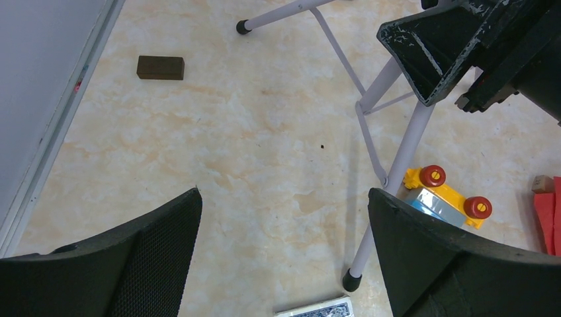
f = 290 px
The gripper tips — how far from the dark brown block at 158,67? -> approximately 335 mm
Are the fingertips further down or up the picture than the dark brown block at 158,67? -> down
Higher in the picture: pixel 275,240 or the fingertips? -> the fingertips
